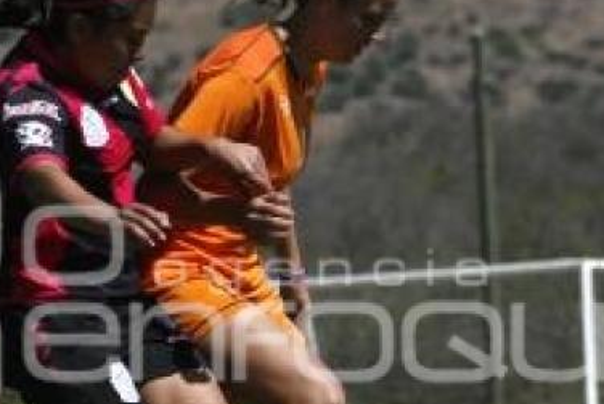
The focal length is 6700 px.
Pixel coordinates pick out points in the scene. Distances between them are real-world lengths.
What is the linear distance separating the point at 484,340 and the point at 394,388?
1378 millimetres

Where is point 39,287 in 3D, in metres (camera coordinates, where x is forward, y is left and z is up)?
(16.96, 0.67, -0.22)

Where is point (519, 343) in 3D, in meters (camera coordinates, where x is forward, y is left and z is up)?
(67.28, -2.19, -1.42)

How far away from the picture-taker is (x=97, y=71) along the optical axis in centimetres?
1734

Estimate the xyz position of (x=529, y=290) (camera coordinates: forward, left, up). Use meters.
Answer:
(67.29, -2.28, -0.89)

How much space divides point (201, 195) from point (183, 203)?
8cm

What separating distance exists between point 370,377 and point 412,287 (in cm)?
347

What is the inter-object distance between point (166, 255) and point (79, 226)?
2.96 ft

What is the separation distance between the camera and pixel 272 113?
1788cm

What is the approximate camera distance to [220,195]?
17798 mm

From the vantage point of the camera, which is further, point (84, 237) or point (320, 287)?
point (320, 287)

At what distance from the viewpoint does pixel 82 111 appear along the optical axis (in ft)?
56.5

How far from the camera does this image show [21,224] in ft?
55.8

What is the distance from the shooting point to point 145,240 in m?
16.5

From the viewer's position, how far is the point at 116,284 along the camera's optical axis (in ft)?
56.5

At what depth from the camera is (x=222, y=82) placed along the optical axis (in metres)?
17.8

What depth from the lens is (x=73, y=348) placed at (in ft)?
55.4

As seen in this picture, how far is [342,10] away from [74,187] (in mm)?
1825

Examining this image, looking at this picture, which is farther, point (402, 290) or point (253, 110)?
point (402, 290)

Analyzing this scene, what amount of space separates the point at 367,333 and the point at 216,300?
5137 cm

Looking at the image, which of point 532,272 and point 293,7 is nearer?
point 293,7
